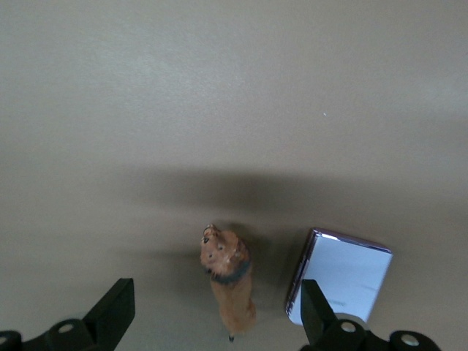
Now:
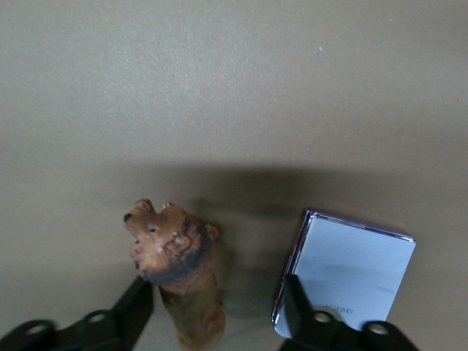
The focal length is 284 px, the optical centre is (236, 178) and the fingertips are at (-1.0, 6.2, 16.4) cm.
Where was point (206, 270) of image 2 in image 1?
[248, 273]
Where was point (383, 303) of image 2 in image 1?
[367, 298]
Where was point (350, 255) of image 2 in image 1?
[345, 263]
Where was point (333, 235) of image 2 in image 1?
[333, 248]
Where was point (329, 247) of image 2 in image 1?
[330, 257]
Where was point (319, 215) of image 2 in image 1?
[323, 233]
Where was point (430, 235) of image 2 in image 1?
[403, 248]
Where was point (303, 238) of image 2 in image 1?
[311, 250]
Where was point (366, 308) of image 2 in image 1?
[355, 302]
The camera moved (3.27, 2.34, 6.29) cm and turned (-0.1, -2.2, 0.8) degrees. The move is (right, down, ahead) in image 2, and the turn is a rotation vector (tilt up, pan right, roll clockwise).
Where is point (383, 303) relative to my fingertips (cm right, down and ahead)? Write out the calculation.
Match in image 1: (367, 298)
Lens distortion: small
With the camera's turn undone = (367, 298) rotated by (0.1, 2.2, -0.8) degrees = (382, 298)
Shift in y = 298 - 303 = -5 px, too small to triangulate
Depth ≈ 18.8 cm
Right of the camera ≈ 9.9 cm
Down from the camera ≈ 8.4 cm
Offset = (right, down, depth) - fingertips = (9.9, 8.4, 18.8) - (-1.0, 6.2, 16.4) = (10.9, 2.2, 2.4) cm
Between the fingers? no
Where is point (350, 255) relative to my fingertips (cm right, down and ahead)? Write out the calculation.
Match in image 1: (345, 263)
Lens distortion: small
With the camera's turn undone = (345, 263) rotated by (0.1, 2.2, -0.8) degrees = (359, 262)
Shift in x = 359 - 350 = 9 px, too small to triangulate
Depth ≈ 18.0 cm
Right of the camera = (x - centre x) * depth / focal length = (350 - 236) * 18.0 / 284 = 7.2 cm
Down from the camera = (y - centre y) * depth / focal length = (255 - 178) * 18.0 / 284 = 4.9 cm
Offset = (right, down, depth) - fingertips = (7.2, 4.9, 18.0) - (-1.0, 6.2, 16.4) = (8.2, -1.3, 1.6) cm
Between the fingers? no
